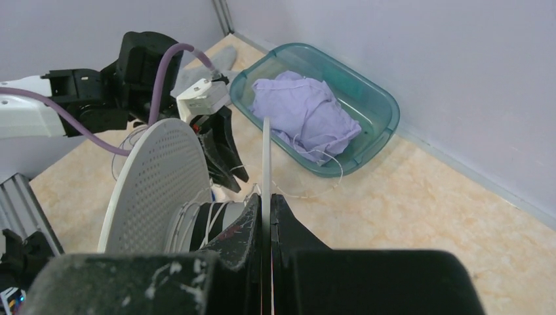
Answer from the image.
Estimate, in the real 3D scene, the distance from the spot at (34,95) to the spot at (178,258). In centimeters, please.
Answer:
That's roughly 39.5 cm.
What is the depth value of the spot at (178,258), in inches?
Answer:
Roughly 1.3 in from the viewpoint.
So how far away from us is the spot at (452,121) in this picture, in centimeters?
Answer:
Around 55.7 cm.
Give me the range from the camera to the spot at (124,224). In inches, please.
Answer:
I'd estimate 4.9 in.
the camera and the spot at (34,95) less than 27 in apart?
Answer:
Yes.
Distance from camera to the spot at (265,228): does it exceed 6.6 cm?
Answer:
Yes.
